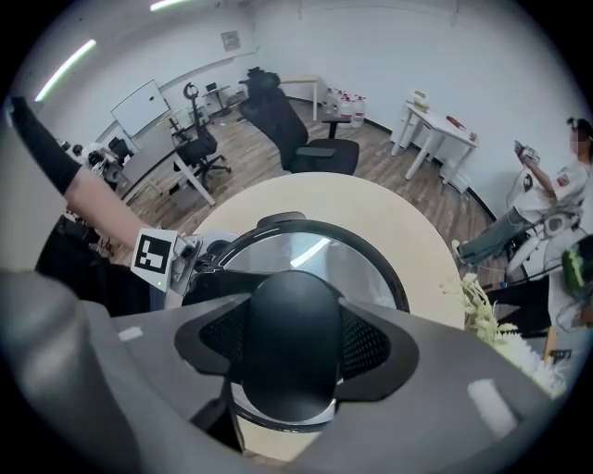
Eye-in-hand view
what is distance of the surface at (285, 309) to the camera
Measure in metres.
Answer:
0.091 metres.
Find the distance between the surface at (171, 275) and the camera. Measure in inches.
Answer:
6.9 inches.
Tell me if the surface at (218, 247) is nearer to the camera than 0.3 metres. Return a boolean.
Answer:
True
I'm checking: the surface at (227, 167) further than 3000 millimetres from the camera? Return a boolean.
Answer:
False
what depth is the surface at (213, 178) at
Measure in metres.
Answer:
1.744 metres.
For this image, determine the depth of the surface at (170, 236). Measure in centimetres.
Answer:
17.6 centimetres.
